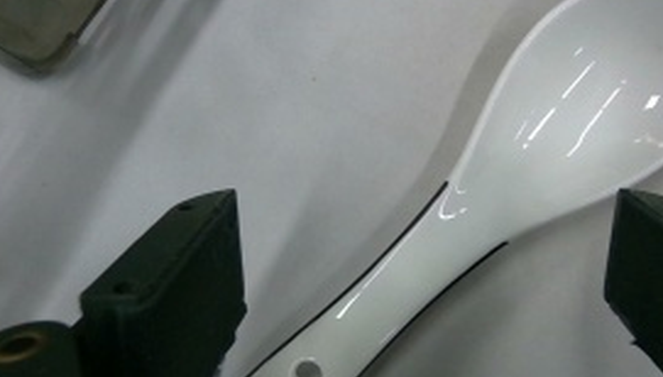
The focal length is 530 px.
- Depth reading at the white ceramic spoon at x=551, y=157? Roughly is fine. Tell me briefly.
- I'd say 118mm.
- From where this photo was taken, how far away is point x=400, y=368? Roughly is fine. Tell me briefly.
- Somewhere near 120mm.
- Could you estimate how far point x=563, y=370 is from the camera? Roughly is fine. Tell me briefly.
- About 118mm from the camera.
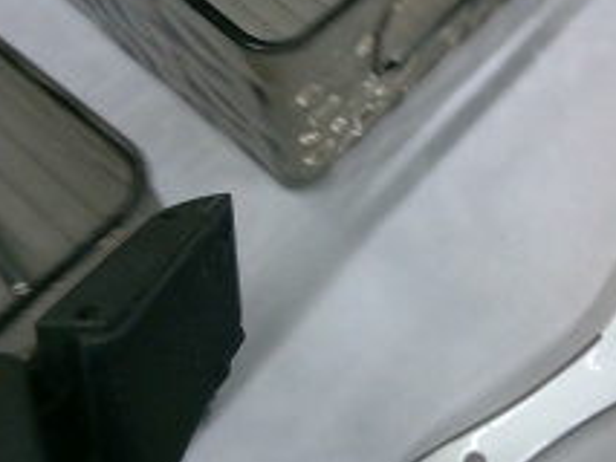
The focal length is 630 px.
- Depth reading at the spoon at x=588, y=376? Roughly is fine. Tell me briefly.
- I'd say 166mm.
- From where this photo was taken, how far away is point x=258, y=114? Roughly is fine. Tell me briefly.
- Somewhere near 167mm.
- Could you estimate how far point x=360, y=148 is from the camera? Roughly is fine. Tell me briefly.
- About 209mm from the camera.
